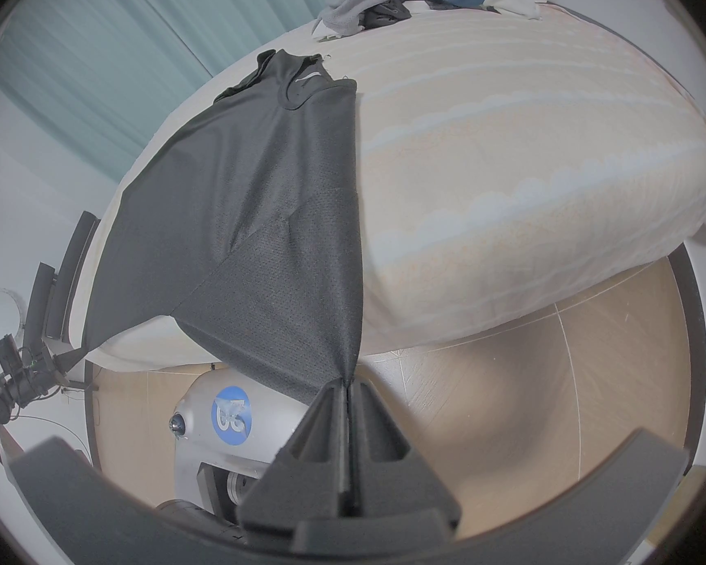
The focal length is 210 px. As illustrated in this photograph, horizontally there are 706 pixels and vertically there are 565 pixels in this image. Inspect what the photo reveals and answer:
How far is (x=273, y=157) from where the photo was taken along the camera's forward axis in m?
0.16

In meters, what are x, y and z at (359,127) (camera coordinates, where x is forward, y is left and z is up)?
(0.139, -0.006, 0.118)

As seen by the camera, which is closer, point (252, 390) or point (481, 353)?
point (252, 390)

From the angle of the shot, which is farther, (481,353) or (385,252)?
(481,353)

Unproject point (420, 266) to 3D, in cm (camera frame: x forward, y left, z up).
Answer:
(11.2, -3.7, 0.9)

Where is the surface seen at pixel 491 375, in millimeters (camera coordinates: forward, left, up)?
(422, -319, -217)

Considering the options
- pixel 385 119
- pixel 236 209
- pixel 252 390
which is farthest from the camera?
pixel 252 390

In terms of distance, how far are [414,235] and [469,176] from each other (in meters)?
0.05

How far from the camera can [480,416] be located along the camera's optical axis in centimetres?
40.0

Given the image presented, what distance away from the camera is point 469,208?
0.327 feet

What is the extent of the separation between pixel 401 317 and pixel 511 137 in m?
0.14

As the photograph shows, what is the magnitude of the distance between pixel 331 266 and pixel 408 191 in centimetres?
6.0

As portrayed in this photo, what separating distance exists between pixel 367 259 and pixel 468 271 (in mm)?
58

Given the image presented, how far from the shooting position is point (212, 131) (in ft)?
0.73

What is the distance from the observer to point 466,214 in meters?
0.10

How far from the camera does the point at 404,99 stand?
13.6 cm

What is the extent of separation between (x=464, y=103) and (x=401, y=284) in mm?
143

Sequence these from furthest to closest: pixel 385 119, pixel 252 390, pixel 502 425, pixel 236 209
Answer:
pixel 502 425
pixel 252 390
pixel 236 209
pixel 385 119

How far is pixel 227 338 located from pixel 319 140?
15.9 centimetres

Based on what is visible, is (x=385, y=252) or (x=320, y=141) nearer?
(x=385, y=252)

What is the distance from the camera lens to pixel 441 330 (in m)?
0.19

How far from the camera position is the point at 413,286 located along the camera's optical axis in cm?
12.1

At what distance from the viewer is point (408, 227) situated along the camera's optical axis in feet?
0.35
